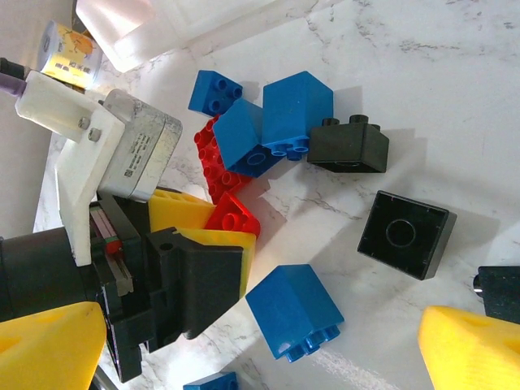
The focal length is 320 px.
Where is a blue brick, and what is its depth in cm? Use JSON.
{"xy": [296, 314], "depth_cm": 16.2}
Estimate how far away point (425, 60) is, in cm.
16.6
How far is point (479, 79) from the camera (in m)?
0.15
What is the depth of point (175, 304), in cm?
16.4
